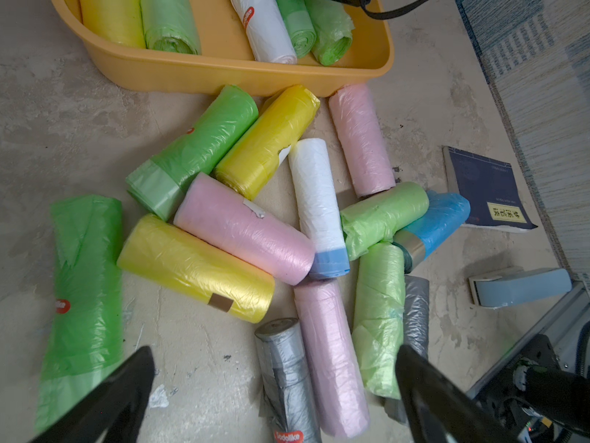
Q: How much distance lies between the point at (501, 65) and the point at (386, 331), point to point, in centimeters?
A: That's roughly 64.3 centimeters.
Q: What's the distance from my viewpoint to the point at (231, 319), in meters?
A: The camera is 0.242 meters from the point at (231, 319).
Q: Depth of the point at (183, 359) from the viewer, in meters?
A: Roughly 0.218 meters.
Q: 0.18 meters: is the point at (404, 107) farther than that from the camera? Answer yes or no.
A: Yes.
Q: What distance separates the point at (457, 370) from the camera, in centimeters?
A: About 36.6 centimeters from the camera.
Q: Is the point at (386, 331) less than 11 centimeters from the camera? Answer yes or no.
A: No.
